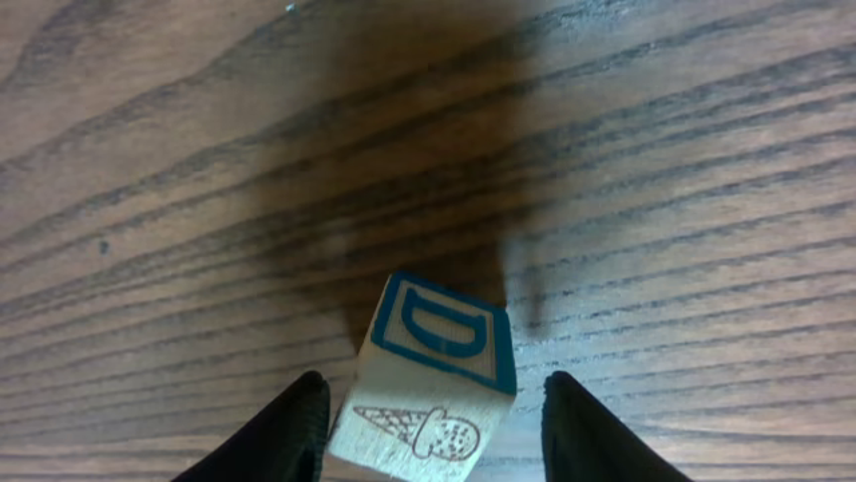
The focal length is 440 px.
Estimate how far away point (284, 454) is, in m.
0.07
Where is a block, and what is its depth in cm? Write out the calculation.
Location: (425, 406)
Endpoints: (358, 360), (504, 414)
Span in the image = √((504 − 358)² + (414 − 360)²) = 156 px
True span ≈ 2.8 cm
Distance from the camera = focal length × true span / span in the image = 440 × 2.8 / 156 = 7.9 cm
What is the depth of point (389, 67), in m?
0.09
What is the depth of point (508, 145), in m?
0.09
